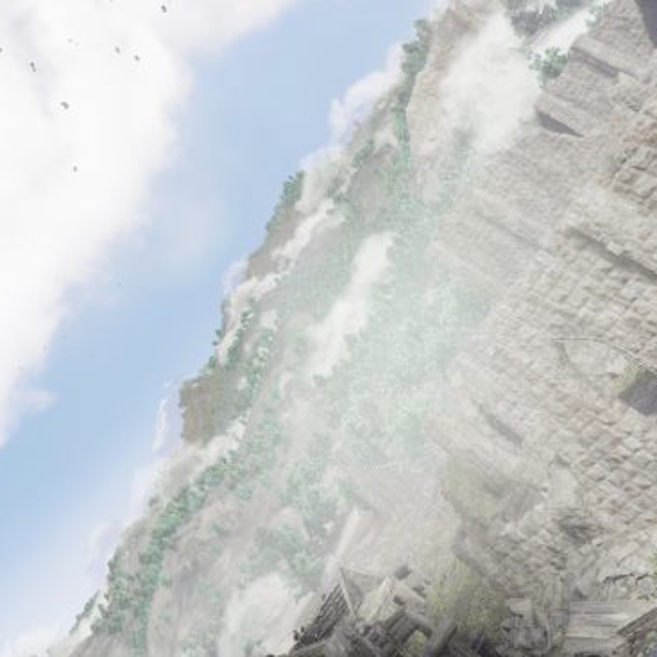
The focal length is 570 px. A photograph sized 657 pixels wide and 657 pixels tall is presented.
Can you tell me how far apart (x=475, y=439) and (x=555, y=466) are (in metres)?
5.92

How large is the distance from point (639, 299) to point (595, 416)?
427 cm

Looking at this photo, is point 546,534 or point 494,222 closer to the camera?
point 546,534

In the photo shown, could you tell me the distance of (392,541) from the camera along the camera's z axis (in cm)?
8314

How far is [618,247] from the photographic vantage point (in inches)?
678

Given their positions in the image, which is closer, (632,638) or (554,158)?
(632,638)

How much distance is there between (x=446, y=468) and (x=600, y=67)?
28.8 meters

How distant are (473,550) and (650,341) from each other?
447 inches

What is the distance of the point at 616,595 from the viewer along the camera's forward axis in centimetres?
2046

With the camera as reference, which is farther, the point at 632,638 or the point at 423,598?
the point at 423,598

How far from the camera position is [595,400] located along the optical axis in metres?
20.1

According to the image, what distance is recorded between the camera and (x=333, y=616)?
53.7 meters

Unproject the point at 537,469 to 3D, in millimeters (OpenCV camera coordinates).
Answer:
(9101, 6029, 28753)

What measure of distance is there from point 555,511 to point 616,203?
10.9 metres

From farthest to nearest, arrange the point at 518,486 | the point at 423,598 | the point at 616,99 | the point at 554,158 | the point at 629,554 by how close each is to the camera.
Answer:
1. the point at 423,598
2. the point at 554,158
3. the point at 616,99
4. the point at 518,486
5. the point at 629,554

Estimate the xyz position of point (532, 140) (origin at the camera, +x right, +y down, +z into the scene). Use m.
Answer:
(12.12, -11.74, 36.03)

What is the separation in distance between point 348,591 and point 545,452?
26831 millimetres

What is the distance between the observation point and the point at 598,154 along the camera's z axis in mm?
34908

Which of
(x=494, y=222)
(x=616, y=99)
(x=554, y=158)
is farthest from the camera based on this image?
(x=494, y=222)

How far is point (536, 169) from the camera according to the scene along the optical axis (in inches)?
1449

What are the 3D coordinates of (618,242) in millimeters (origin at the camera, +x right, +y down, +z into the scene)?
(7869, -2580, 17220)

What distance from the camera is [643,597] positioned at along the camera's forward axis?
19.5m

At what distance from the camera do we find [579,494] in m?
21.6
